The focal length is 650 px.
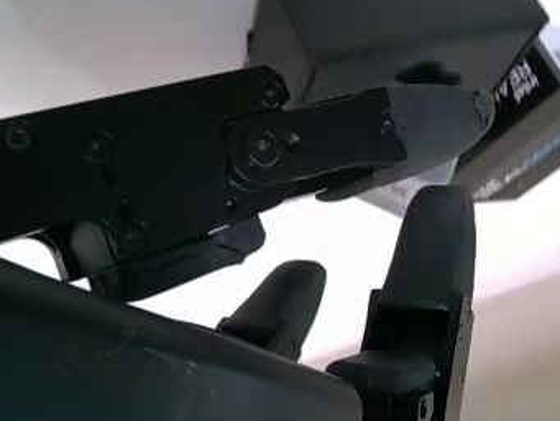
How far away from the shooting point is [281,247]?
1.359 ft

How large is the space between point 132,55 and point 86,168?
0.136 m

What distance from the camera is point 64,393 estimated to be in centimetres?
5.8

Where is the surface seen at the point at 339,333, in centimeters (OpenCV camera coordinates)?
(6.5, 13.4, 70.6)

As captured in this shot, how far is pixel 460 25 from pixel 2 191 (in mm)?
158

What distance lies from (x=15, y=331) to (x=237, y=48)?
0.180 meters

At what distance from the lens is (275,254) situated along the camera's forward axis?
42.3 cm

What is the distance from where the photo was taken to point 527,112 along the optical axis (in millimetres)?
270

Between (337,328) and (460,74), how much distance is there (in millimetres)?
503

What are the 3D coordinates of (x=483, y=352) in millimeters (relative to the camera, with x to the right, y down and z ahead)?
(341, 238, 1060)

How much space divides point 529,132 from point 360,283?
11.64 inches

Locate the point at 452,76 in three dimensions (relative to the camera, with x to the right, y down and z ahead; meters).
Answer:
(0.058, -0.045, 0.216)

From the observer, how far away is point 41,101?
0.702 ft

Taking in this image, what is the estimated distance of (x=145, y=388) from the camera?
2.49 inches

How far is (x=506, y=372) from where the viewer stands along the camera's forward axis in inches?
42.27

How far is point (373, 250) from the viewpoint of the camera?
491 millimetres

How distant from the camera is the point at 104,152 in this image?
83mm

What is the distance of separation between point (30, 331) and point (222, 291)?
39.4 cm
